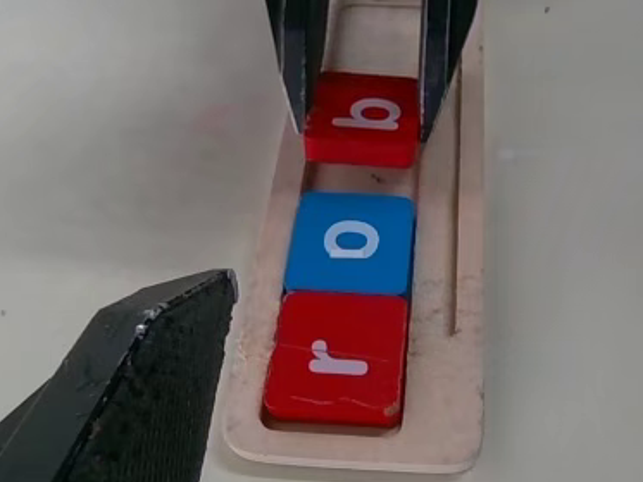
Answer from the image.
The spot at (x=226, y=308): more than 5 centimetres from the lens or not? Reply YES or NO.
YES
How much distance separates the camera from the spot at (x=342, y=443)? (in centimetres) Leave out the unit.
15.2
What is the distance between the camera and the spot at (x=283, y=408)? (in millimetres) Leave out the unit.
155
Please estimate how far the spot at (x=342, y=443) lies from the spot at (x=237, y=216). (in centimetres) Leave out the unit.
7.6
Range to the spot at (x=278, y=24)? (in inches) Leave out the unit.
7.4
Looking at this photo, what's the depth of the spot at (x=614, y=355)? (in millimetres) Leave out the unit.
158
